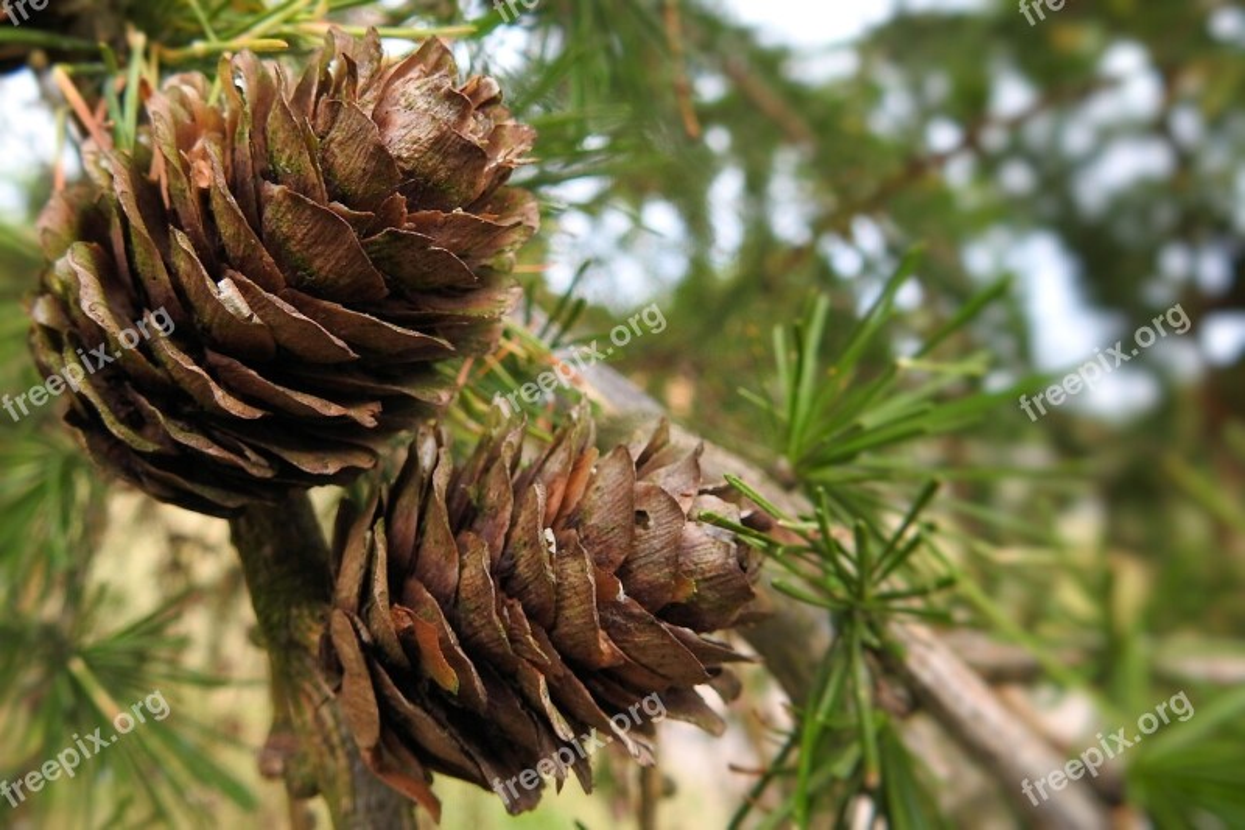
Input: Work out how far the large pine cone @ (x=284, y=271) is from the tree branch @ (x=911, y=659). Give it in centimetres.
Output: Approx. 5.8 centimetres
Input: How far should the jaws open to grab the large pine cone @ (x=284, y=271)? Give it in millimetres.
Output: Approx. 30 millimetres
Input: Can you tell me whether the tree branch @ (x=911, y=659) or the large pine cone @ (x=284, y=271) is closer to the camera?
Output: The large pine cone
